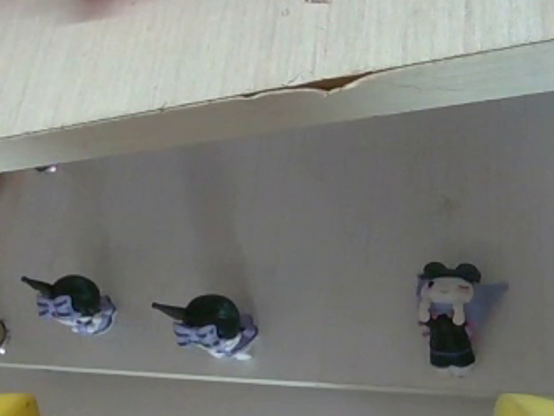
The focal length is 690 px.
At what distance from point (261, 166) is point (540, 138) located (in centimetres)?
18.9

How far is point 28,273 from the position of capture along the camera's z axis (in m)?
0.55

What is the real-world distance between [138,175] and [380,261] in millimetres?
217

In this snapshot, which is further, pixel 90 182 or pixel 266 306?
pixel 90 182

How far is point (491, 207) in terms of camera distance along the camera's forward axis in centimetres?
41.3

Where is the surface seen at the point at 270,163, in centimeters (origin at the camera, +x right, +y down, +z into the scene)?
(-0.5, -3.2, 49.5)

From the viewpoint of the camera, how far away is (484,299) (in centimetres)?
38.0

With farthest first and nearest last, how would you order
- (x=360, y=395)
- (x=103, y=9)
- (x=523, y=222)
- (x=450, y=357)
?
(x=360, y=395)
(x=523, y=222)
(x=450, y=357)
(x=103, y=9)

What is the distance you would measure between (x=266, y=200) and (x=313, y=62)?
1.127ft

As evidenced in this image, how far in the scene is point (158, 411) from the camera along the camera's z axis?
1.725ft

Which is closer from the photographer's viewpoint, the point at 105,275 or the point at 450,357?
the point at 450,357

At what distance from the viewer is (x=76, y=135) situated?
16.9 centimetres

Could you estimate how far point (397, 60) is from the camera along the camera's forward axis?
132 mm

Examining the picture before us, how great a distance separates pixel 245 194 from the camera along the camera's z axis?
0.49 m

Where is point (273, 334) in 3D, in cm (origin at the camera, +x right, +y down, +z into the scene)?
(-0.2, 8.0, 43.8)

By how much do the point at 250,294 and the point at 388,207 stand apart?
10.7 centimetres

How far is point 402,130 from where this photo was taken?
1.512ft

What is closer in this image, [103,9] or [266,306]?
[103,9]

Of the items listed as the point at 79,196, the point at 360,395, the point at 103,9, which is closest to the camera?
the point at 103,9

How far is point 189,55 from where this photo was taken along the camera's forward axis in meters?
0.16

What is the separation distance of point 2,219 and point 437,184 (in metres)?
0.46

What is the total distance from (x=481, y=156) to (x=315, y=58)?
0.31 meters

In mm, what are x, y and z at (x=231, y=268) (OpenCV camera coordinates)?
(-31, 41, 472)
